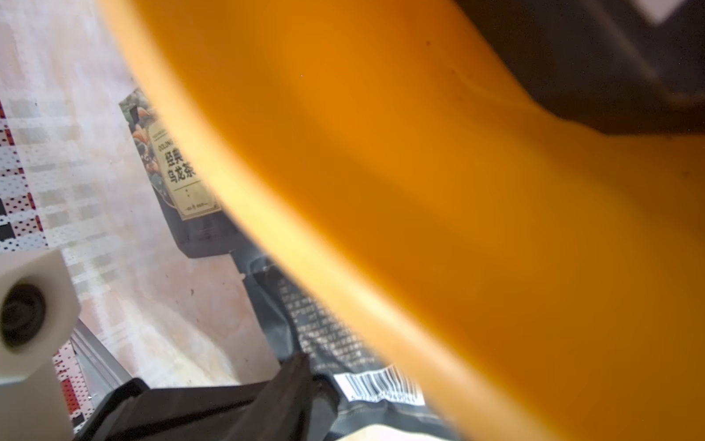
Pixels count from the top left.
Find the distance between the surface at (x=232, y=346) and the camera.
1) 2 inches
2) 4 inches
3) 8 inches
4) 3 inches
3
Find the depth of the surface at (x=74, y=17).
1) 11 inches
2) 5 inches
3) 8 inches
3
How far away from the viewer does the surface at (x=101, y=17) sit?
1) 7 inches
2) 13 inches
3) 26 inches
1
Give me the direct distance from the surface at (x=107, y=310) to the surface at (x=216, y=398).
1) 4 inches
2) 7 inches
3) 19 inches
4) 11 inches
4
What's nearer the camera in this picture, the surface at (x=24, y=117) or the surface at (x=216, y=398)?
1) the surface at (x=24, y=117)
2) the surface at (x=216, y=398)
2
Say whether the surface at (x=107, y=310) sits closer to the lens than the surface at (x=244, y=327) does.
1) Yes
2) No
2
